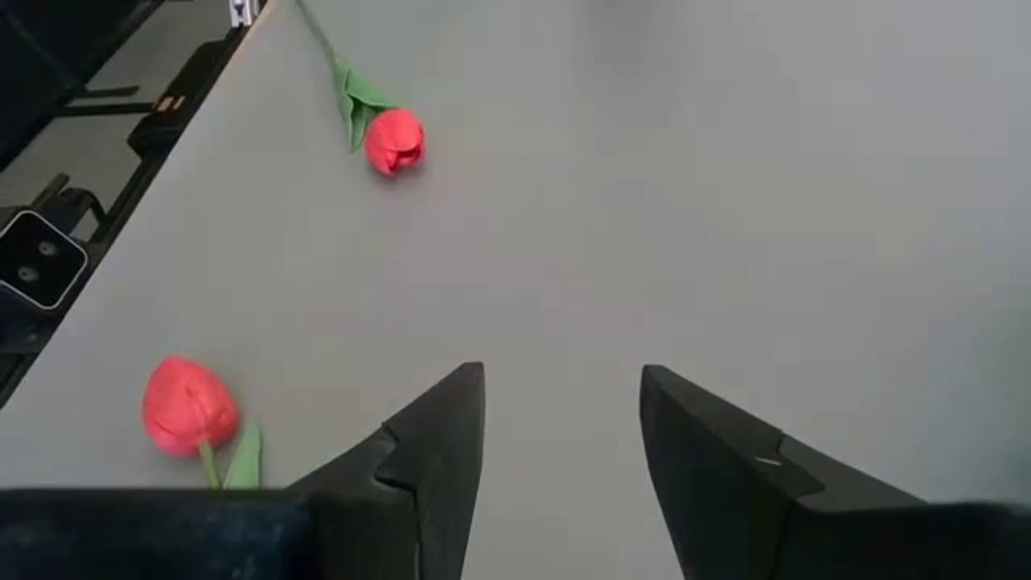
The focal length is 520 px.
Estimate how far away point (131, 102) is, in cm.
179.9
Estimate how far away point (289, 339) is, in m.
0.269
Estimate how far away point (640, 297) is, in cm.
26.6
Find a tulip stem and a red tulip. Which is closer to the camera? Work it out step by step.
Tulip stem: pixel (205, 445), depth ≈ 22.2 cm
Red tulip: pixel (395, 136), depth ≈ 32.3 cm
Compare the depths: 22.2 < 32.3
Closer to the camera: tulip stem
